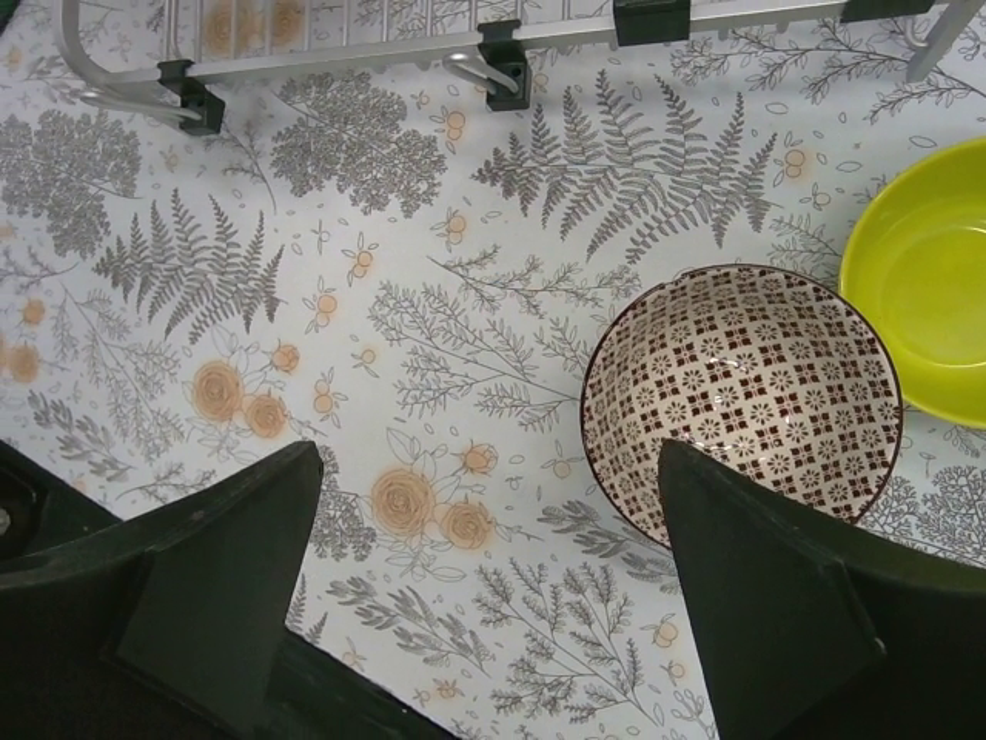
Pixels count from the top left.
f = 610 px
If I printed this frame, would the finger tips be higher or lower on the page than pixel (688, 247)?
In the frame, the finger tips appear lower than pixel (688, 247).
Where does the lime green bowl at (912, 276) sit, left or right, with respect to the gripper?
My answer: right.
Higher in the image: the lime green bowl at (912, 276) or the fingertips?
In the image, the lime green bowl at (912, 276) appears higher than the fingertips.
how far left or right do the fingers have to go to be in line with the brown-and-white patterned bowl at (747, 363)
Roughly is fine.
Maybe 116 millimetres to the right.
